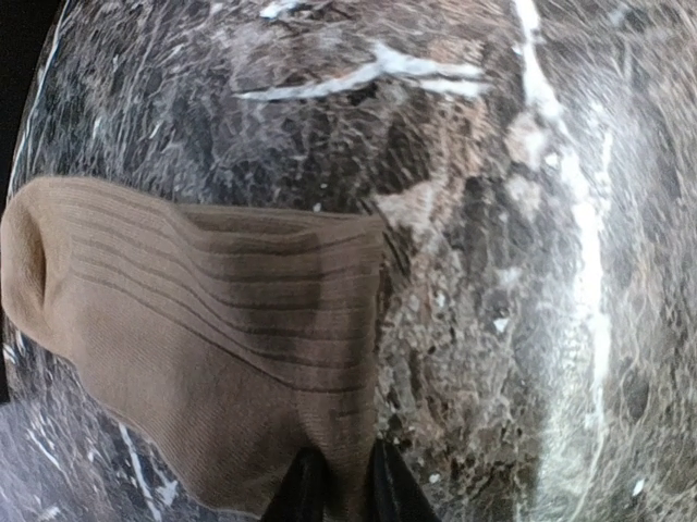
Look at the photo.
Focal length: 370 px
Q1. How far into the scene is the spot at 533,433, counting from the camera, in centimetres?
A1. 8.2 cm or so.

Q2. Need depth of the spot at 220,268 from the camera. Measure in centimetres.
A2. I'd estimate 9.9 cm.

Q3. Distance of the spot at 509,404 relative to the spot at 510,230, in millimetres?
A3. 44 mm or so.

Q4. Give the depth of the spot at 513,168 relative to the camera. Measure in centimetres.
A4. 8.2 cm or so.

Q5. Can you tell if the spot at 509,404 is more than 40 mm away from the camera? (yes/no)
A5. yes

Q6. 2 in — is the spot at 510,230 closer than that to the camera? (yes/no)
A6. no

